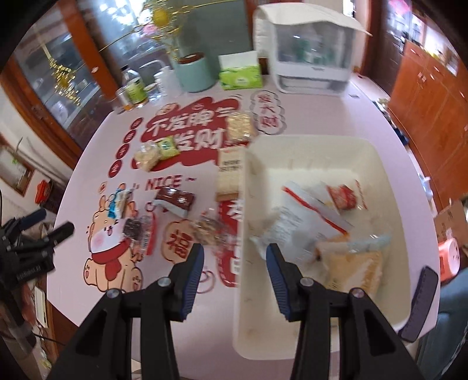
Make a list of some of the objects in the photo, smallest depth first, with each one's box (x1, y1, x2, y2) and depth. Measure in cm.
1. white plastic bin: [233, 135, 411, 360]; 22.0 cm
2. red snack packet: [327, 180, 367, 211]; 26.2 cm
3. clear plastic food bag: [191, 208, 236, 255]; 28.2 cm
4. red snack packet: [140, 204, 157, 255]; 31.9 cm
5. beige snack box: [216, 146, 245, 202]; 35.7 cm
6. clear plastic food bag: [226, 112, 258, 144]; 37.7 cm
7. clear plastic food bag: [134, 141, 161, 172]; 38.5 cm
8. green tissue pack: [219, 51, 263, 90]; 45.9 cm
9. green snack packet: [219, 65, 262, 90]; 46.4 cm
10. bottle with green label: [121, 65, 149, 107]; 49.4 cm

